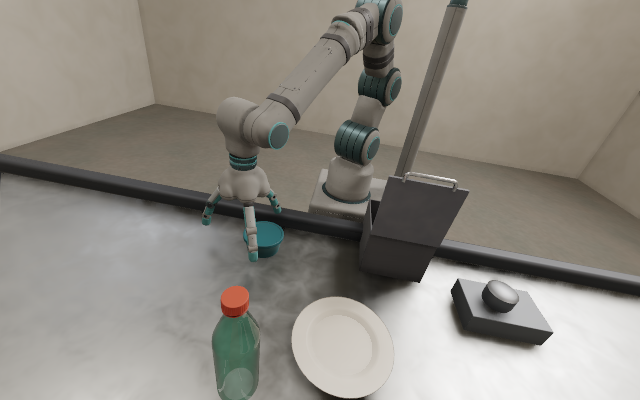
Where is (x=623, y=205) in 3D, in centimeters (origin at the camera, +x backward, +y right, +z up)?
(-345.2, 385.2, -7.0)

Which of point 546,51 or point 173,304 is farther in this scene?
point 546,51

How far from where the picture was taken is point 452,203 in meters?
0.557

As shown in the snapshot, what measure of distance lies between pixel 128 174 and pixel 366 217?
262.6cm

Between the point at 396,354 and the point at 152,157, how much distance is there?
10.266ft

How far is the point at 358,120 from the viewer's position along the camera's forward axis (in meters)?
0.824

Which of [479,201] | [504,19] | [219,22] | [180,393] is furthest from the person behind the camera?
[219,22]

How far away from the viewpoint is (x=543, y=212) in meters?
3.049

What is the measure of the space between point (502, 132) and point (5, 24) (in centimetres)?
573.8

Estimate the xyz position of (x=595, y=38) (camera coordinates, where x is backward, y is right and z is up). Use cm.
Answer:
(-331.1, 335.4, 196.6)

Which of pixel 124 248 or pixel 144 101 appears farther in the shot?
pixel 144 101

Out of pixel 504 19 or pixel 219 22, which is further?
pixel 219 22

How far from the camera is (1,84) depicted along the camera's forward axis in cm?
248.1

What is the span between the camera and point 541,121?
151.62 inches

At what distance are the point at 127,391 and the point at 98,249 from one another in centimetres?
37.2

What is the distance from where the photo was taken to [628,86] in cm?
351.0

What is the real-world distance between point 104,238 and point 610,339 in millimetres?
1244

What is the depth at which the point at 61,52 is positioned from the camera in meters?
2.929

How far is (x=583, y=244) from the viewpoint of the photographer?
2.591m

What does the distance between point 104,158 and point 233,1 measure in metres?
2.601

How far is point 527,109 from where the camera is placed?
3798mm

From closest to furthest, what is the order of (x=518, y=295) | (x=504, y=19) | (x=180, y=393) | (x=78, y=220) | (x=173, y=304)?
1. (x=180, y=393)
2. (x=173, y=304)
3. (x=518, y=295)
4. (x=78, y=220)
5. (x=504, y=19)

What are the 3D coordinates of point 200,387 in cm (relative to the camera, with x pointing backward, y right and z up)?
(-44.1, -19.4, -30.4)
